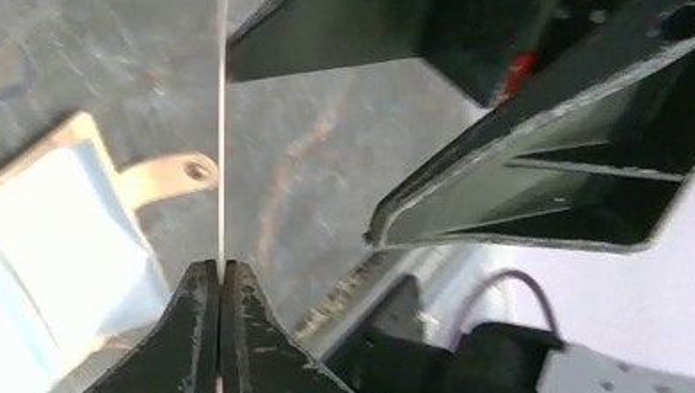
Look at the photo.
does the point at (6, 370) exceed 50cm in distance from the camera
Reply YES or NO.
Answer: NO
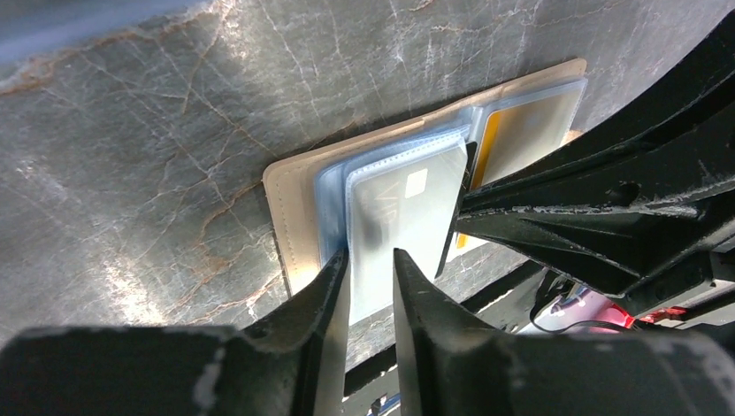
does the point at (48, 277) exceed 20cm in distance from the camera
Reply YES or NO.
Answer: NO
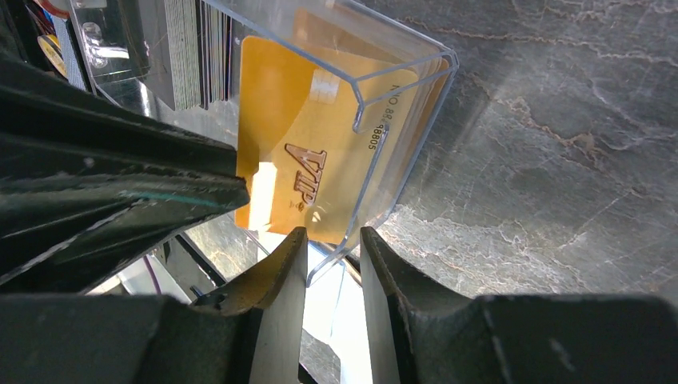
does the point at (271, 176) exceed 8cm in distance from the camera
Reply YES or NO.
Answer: YES
